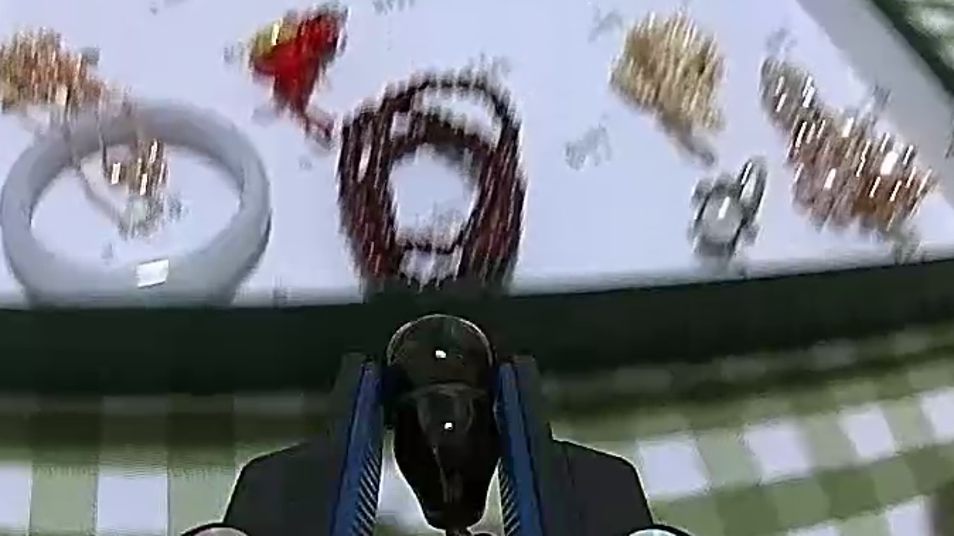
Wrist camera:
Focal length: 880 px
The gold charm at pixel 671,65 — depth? around 10.6 inches
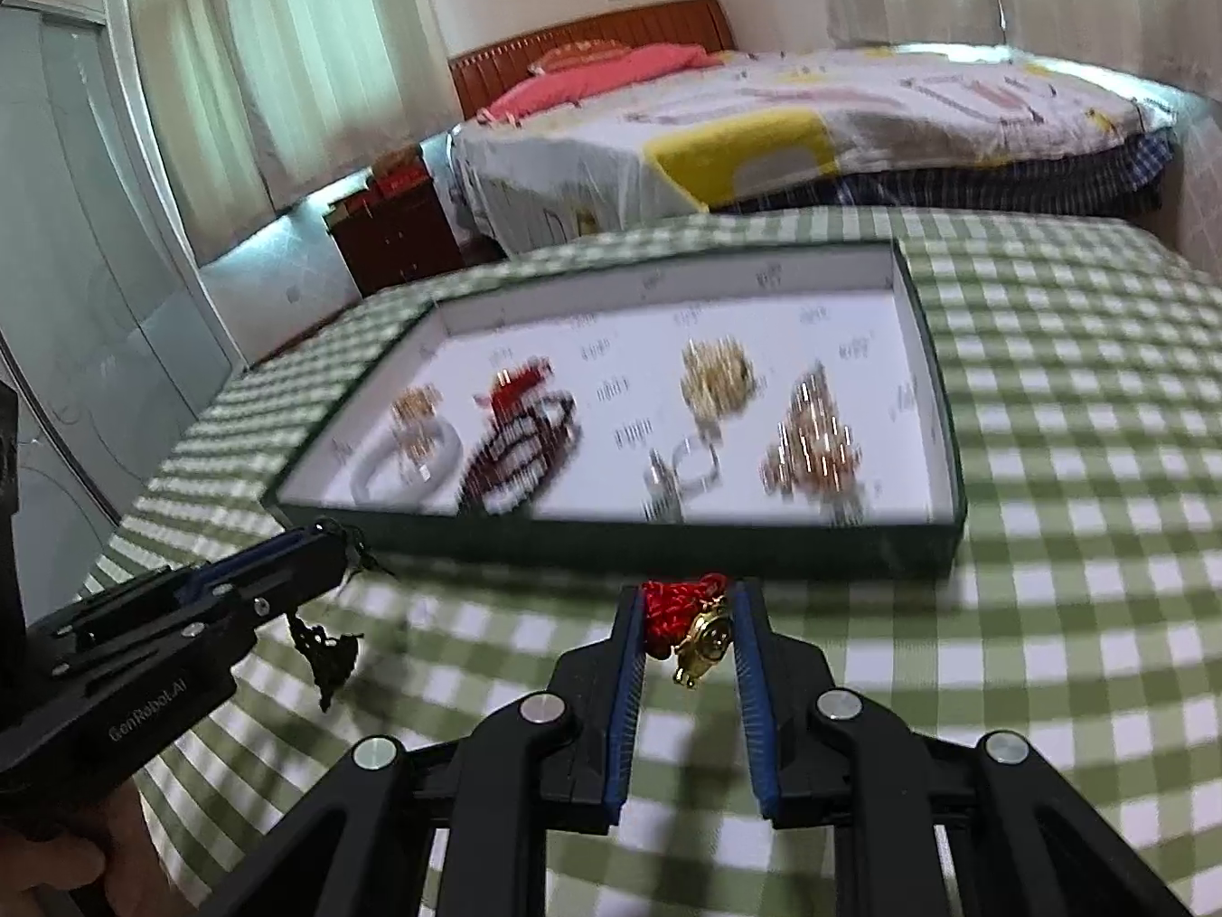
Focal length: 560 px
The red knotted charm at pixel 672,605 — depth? around 4.7 inches
